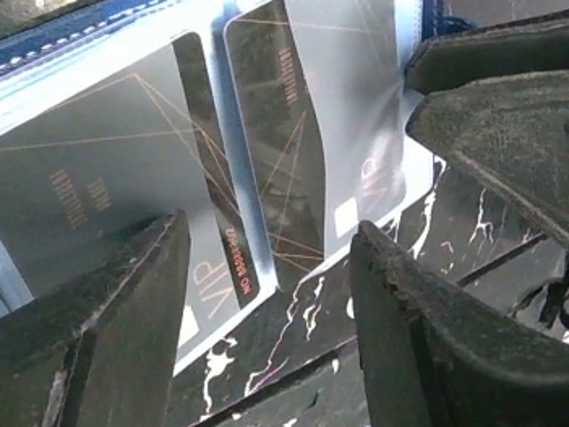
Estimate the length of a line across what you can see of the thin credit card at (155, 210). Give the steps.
Actual span ≈ 5.3 cm
Opposite edges: (24, 282), (228, 171)
Apparent span = √((228 - 24)² + (282 - 171)²) = 232 px
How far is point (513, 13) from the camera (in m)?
0.225
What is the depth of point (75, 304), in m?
0.092
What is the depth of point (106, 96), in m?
0.121
